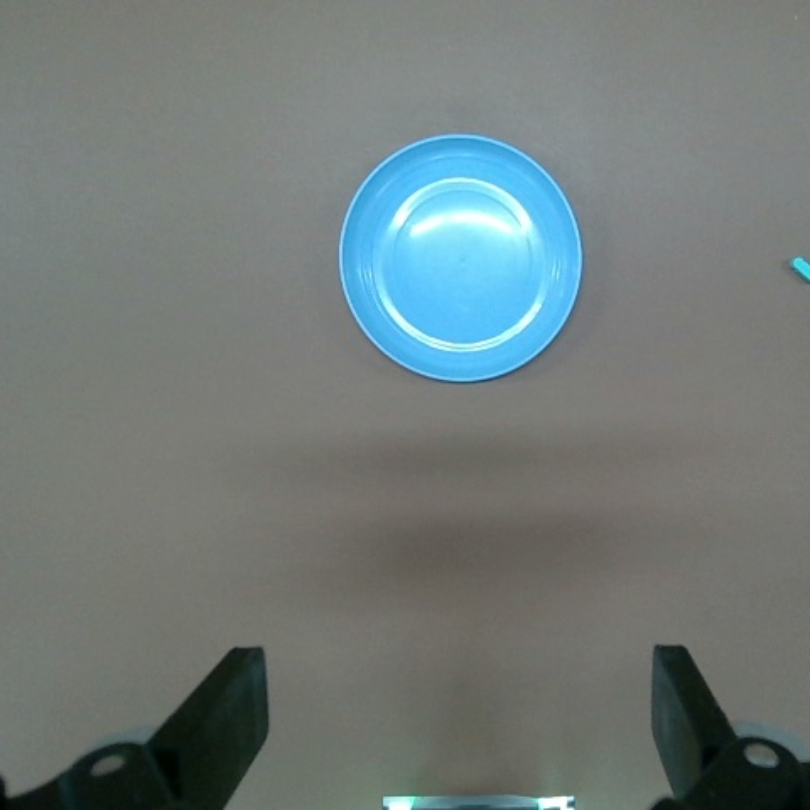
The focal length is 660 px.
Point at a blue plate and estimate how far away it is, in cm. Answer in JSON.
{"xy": [458, 237], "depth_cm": 55.1}
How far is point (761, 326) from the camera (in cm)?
57.3
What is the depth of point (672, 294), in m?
0.566
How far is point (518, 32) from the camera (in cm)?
52.5
